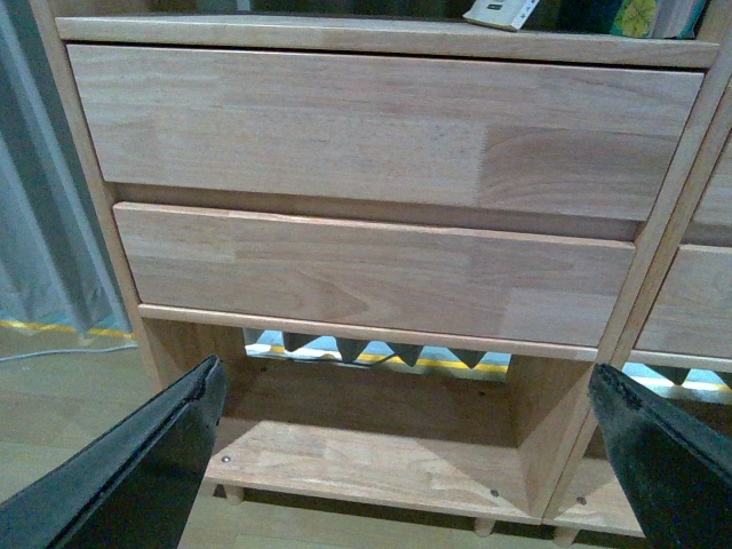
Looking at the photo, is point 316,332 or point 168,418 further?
point 316,332

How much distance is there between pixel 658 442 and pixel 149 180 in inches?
19.60

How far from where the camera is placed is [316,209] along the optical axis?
1.553ft

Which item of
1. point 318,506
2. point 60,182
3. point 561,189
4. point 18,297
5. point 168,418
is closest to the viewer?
point 168,418

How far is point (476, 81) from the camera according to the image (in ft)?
1.24

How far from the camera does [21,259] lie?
1.12 meters

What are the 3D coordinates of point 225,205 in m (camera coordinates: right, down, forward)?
(-0.149, -0.081, 0.486)

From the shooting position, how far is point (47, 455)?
895mm

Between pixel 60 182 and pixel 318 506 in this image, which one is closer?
pixel 318 506

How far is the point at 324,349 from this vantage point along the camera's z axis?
1.06 m

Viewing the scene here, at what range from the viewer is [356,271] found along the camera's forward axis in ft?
1.61

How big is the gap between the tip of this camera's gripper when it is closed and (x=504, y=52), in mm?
351

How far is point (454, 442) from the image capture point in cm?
80.8

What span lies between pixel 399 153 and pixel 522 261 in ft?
0.54

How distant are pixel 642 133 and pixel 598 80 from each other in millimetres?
61

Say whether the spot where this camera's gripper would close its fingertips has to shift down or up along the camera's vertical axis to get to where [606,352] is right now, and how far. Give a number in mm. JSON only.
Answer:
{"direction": "down", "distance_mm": 59}

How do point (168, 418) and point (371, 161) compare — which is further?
point (371, 161)

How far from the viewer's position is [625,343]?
1.640 ft

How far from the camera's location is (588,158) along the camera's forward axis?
0.40 m

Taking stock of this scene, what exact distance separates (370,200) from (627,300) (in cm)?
28.5

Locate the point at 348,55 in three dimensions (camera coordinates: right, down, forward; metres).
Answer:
(-0.015, -0.189, 0.381)

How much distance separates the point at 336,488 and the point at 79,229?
2.705ft

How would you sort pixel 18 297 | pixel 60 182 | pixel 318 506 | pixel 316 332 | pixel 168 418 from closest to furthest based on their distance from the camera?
pixel 168 418 < pixel 316 332 < pixel 318 506 < pixel 60 182 < pixel 18 297

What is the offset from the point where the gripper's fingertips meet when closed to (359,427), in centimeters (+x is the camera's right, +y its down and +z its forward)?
(-2.0, 24.7, 73.6)

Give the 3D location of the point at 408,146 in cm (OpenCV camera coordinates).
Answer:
(3.9, -12.2, 41.3)

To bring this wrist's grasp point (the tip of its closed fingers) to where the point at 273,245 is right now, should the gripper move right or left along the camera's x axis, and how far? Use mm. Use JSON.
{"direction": "left", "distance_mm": 107}

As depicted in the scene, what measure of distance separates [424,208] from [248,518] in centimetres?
64.6
